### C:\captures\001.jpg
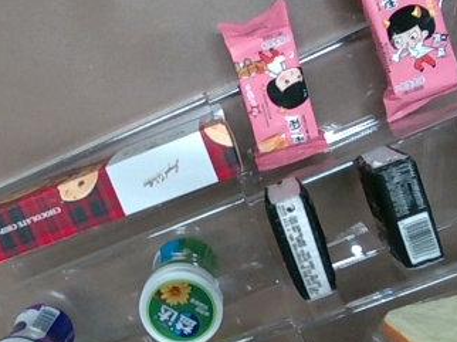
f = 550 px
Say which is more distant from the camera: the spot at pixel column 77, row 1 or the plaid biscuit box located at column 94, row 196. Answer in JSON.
{"value": "spot at pixel column 77, row 1"}

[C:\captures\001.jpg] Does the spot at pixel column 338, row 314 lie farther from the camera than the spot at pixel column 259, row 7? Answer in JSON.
{"value": false}

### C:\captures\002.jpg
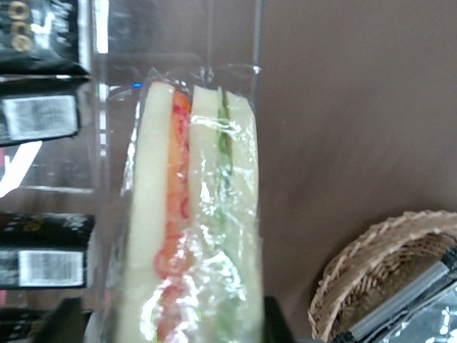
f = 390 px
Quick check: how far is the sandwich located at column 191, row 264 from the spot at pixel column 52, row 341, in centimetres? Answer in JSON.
{"value_cm": 4.7}

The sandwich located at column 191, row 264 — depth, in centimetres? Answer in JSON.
{"value_cm": 12.8}

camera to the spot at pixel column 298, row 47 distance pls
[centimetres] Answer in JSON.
{"value_cm": 33.3}

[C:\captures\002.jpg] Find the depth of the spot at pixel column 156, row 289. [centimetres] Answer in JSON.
{"value_cm": 12.4}

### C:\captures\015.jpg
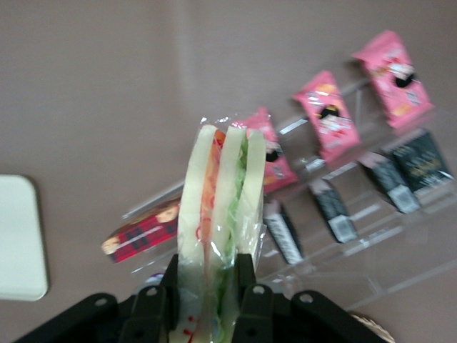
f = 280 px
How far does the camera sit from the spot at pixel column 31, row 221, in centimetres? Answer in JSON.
{"value_cm": 54.5}

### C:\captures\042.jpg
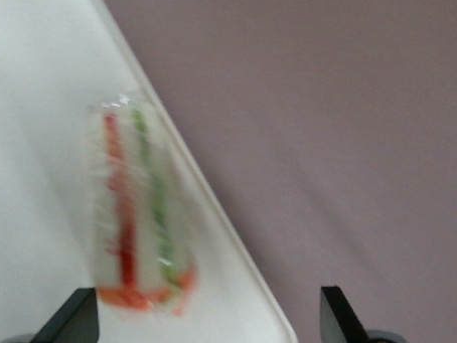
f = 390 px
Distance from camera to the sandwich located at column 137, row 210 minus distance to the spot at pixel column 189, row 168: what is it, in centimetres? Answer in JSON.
{"value_cm": -3.7}

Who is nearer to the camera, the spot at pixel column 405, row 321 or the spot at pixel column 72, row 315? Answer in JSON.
{"value": "spot at pixel column 72, row 315"}

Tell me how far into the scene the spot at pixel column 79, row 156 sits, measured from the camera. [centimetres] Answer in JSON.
{"value_cm": 28.5}

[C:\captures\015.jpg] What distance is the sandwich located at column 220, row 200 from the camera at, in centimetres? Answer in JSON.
{"value_cm": 15.1}

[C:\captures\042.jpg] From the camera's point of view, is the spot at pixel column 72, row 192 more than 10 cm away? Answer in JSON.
{"value": true}

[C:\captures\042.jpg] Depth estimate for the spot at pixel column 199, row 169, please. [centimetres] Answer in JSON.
{"value_cm": 28.8}

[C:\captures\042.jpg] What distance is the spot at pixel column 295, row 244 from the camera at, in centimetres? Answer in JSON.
{"value_cm": 28.8}

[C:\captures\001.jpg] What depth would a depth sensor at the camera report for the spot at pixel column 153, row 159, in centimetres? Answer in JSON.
{"value_cm": 39.2}

